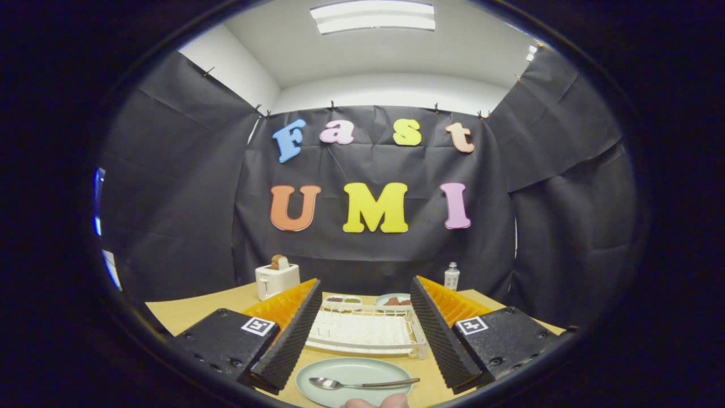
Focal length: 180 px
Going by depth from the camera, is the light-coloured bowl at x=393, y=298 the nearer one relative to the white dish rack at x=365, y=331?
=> No
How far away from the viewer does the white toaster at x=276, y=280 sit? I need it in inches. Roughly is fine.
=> It's roughly 22 in from the lens.
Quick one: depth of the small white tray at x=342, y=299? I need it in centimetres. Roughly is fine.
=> Roughly 70 cm.
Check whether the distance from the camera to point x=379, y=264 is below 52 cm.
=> No
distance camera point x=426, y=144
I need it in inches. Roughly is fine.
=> 44 in.
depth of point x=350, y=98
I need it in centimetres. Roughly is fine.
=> About 140 cm from the camera.
